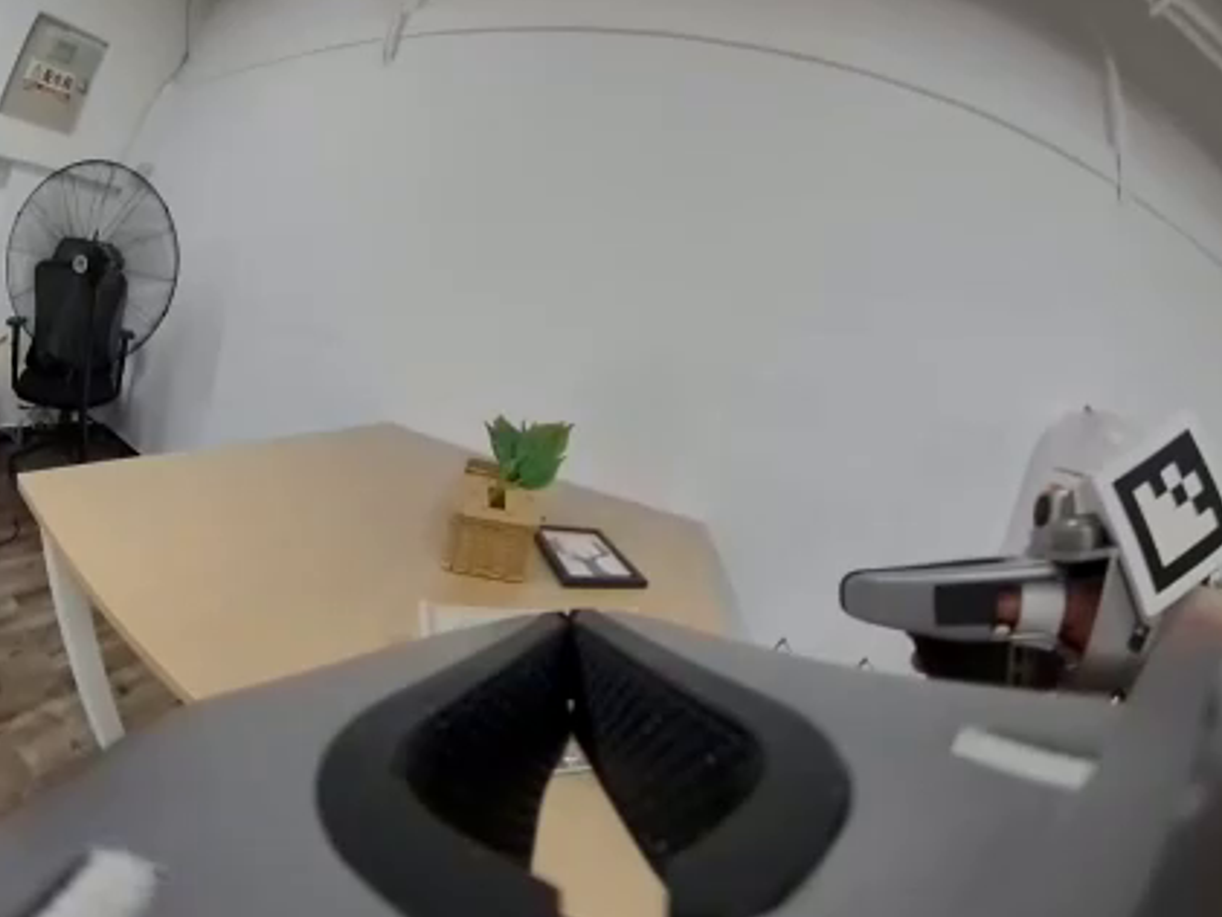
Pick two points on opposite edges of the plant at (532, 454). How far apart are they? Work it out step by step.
True size ≈ 13.0 cm
Edges: (492, 451), (564, 457)
Apparent size = √((564 - 492)² + (457 - 451)²) = 72 px
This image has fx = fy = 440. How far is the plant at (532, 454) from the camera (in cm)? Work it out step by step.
Distance from the camera = focal length × true size / apparent size = 440 × 13.0 / 72 = 79.4 cm
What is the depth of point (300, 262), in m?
1.441
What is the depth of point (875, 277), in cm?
95.4
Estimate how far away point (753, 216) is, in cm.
103.1
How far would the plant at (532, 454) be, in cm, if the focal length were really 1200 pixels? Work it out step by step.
Distance from the camera = focal length × true size / apparent size = 1200 × 13.0 / 72 = 216.7 cm
